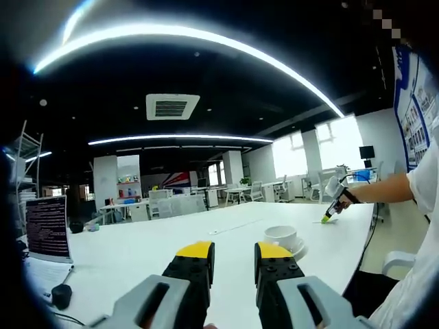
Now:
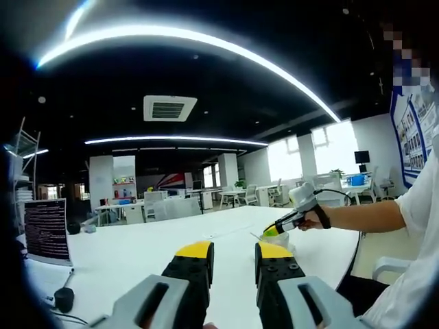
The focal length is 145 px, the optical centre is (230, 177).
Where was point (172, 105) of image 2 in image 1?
[175, 103]
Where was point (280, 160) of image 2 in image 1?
[284, 157]
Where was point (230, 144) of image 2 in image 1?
[235, 142]
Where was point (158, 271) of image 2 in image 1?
[159, 270]
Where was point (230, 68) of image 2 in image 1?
[232, 65]
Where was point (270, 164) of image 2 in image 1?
[275, 160]
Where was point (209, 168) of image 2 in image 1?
[214, 166]
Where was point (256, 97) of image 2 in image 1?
[259, 93]
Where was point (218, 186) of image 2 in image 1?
[223, 183]
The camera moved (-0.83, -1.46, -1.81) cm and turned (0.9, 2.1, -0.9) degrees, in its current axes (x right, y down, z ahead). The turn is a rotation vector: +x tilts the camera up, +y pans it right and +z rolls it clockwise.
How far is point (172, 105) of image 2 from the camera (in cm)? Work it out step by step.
Match in image 1: (175, 103)
Lens distortion: too large to triangulate
Depth: about 216.4 cm
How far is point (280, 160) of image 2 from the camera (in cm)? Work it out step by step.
Match in image 1: (284, 157)
Lens distortion: small
Corrected for the turn = (284, 157) rotated by (-0.9, -2.1, 0.9) degrees = (278, 160)
Disparity in x = 278 - 280 = -2 px, too small to triangulate
Depth: about 580.9 cm
